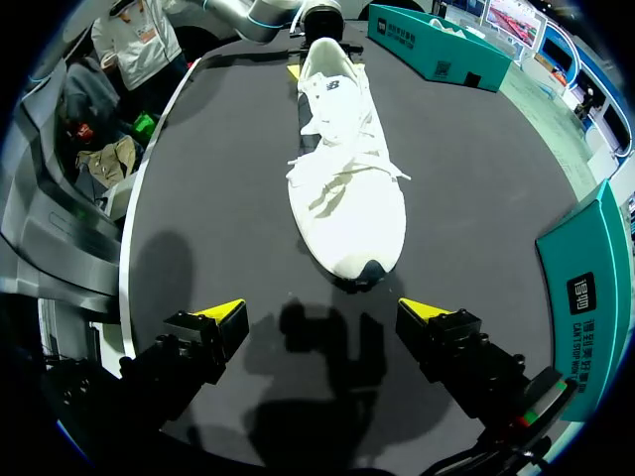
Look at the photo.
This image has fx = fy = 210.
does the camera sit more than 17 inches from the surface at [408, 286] no
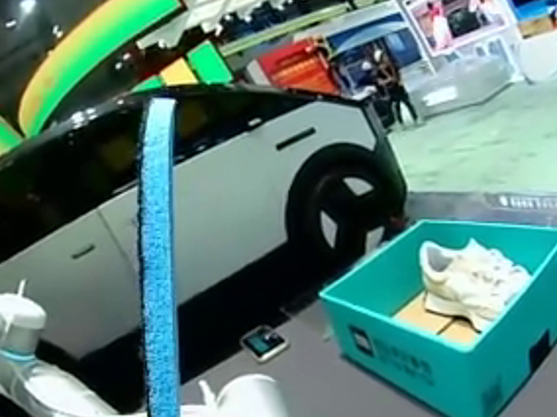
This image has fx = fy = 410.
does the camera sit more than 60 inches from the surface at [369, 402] no
